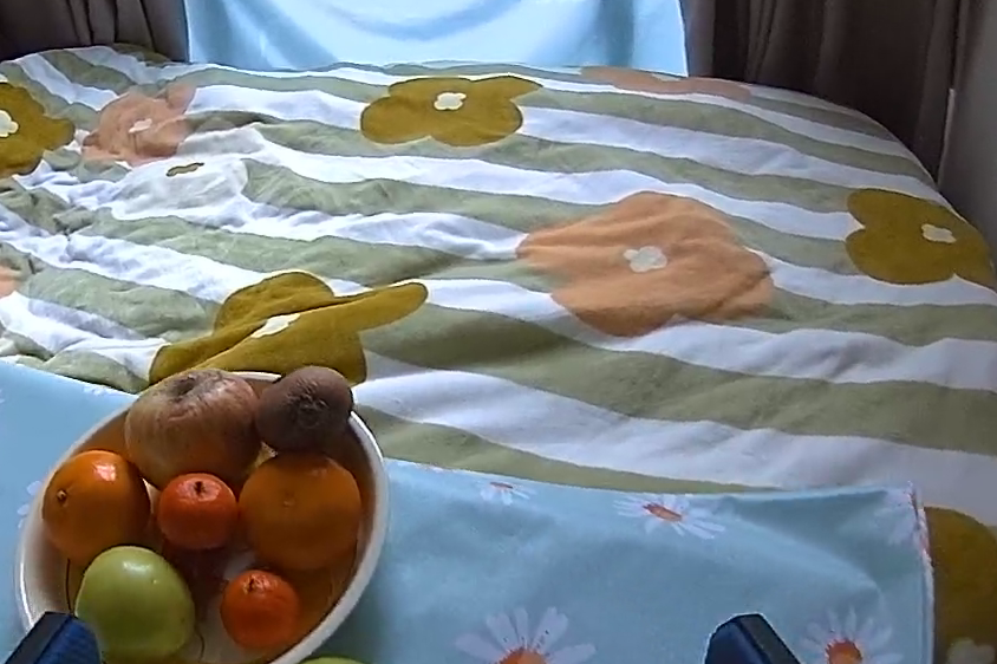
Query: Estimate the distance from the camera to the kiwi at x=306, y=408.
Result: 327 millimetres
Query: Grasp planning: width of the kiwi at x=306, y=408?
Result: 45 millimetres
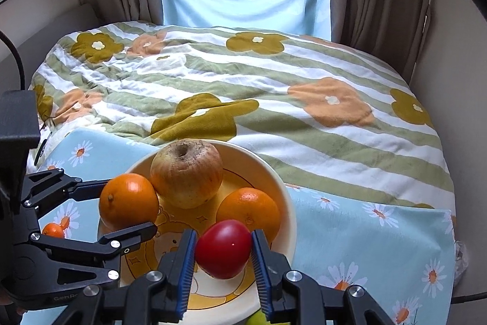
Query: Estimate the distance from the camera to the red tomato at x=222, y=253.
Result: 100 millimetres
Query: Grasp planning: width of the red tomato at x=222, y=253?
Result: 27 millimetres
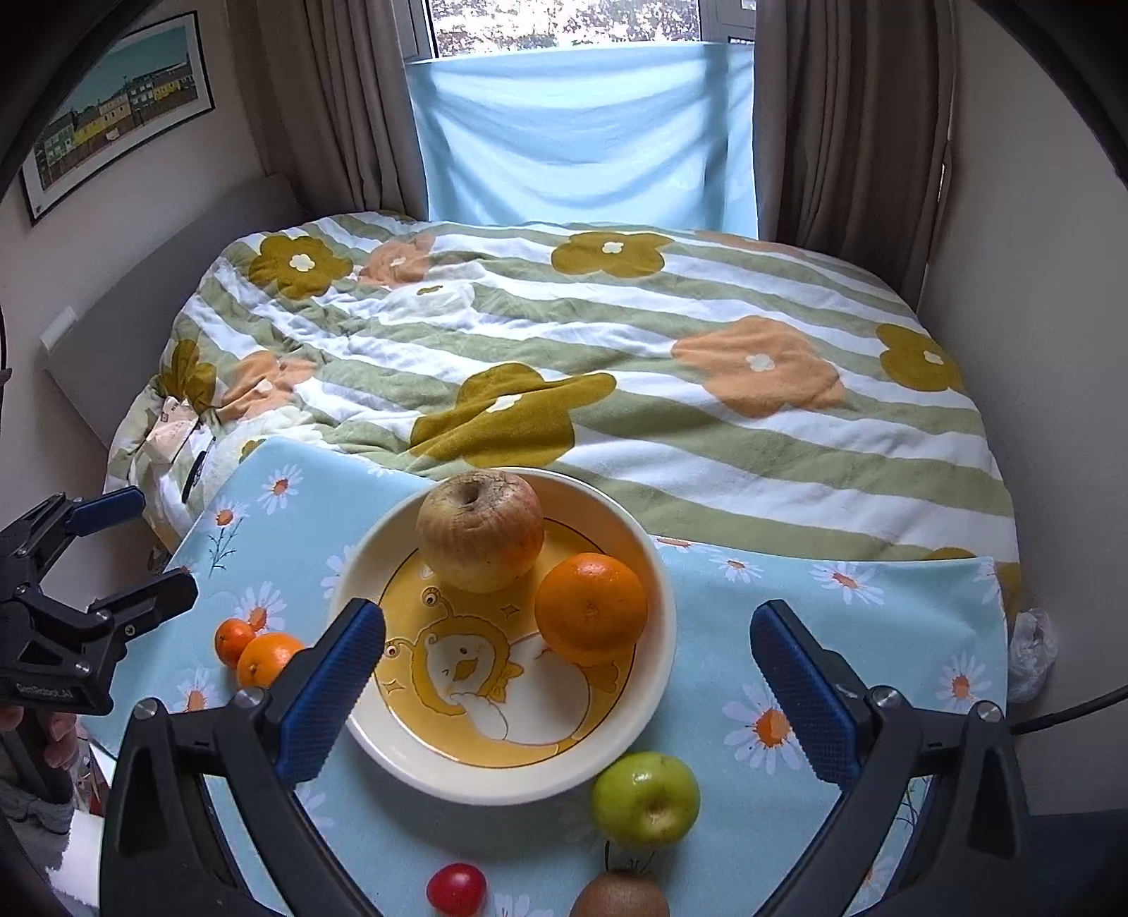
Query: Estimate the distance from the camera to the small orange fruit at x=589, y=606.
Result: 200 millimetres
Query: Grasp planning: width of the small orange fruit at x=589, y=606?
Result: 57 millimetres
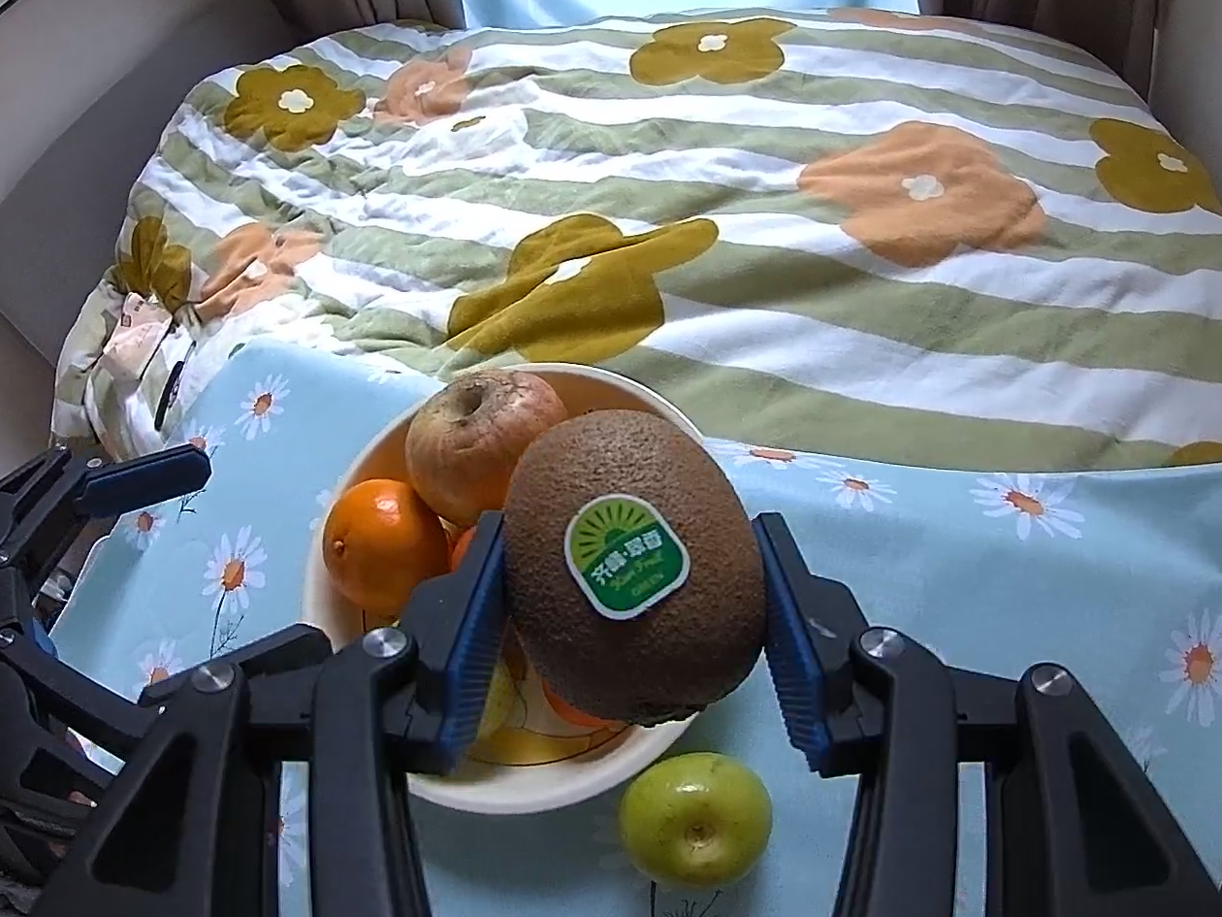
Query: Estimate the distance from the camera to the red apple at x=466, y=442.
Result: 220 millimetres
